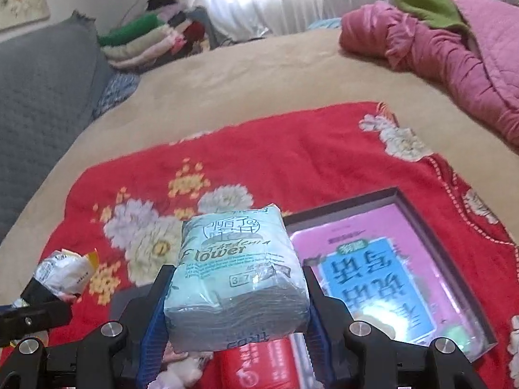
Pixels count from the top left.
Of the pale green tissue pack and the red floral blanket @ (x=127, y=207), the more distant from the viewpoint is the red floral blanket.
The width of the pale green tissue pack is 0.048 metres.
